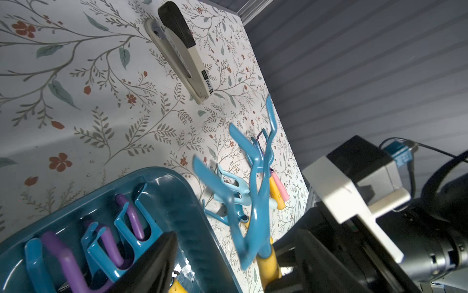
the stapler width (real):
5.8 centimetres
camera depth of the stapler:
28.1 centimetres
